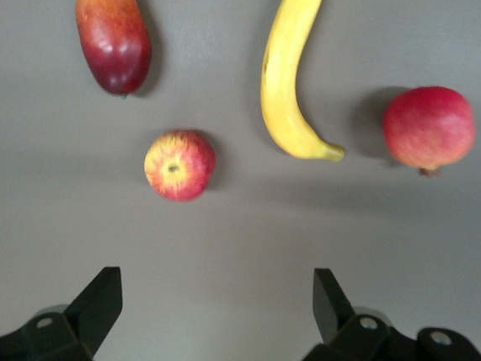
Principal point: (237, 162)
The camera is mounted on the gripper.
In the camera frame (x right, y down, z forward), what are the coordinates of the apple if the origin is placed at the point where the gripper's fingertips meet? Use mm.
[-47, -60, 159]
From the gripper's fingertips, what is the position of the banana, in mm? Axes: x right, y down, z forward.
[61, -154, 149]
